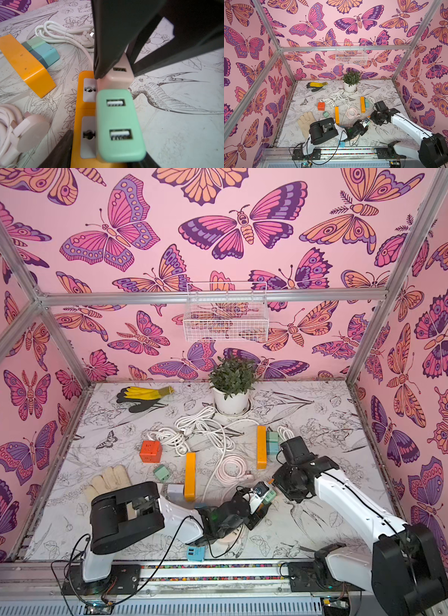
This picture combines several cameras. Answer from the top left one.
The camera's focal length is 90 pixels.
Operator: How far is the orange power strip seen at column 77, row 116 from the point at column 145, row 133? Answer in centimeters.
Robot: 9.2 cm
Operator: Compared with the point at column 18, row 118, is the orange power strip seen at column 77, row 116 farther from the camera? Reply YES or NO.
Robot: NO
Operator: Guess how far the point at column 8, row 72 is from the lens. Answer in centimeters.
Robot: 16.5 cm
